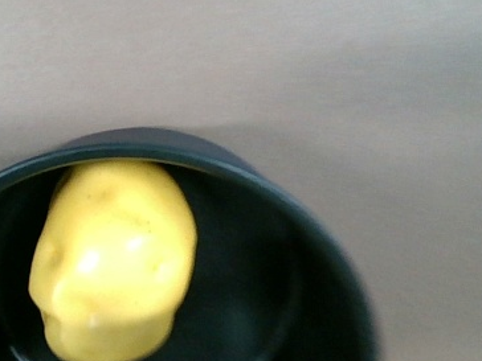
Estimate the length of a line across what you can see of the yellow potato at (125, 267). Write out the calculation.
Physical size ≈ 6.1 cm
Endpoints: (39, 239), (187, 288)
Size in pixels = √((187 - 39)² + (288 - 239)²) = 156 px
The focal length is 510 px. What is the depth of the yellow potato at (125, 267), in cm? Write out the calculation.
Depth = focal length × physical size / size in pixels = 510 × 6.1 / 156 = 19.9 cm
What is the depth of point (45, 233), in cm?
20.2
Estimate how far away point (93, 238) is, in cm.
18.7
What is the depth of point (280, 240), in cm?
24.3
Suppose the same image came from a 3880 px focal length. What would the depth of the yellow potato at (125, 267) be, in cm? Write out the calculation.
Depth = focal length × physical size / size in pixels = 3880 × 6.1 / 156 = 151.7 cm
